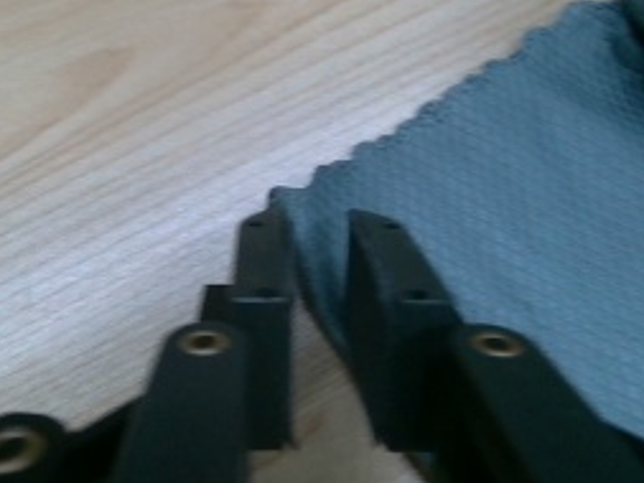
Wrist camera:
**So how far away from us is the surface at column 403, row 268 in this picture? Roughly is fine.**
about 0.08 m

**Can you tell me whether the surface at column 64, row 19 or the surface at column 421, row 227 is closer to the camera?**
the surface at column 421, row 227

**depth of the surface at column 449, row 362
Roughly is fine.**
about 0.07 m

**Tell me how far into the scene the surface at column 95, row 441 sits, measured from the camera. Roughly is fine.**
about 0.06 m

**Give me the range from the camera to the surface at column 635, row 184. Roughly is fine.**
about 0.12 m

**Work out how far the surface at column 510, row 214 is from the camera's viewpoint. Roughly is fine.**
about 0.11 m

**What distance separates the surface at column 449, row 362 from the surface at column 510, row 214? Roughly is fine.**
about 0.05 m

